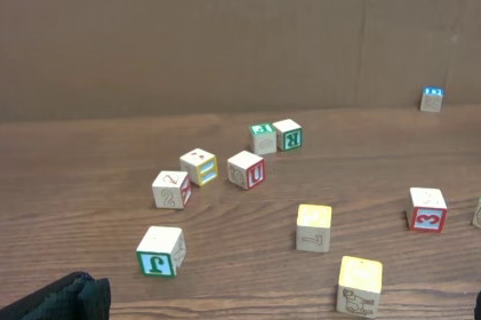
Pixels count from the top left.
After a left-right flip of the picture, where would the white turtle-pictured cube seen at (171, 185) sit relative to the yellow-faced cube seen at (314, 214): left or right? right
In a mirrored copy of the camera image, which side of the white turtle-pictured cube seen at (171, 185) would the yellow-faced cube seen at (314, 214) appear on: right or left? left
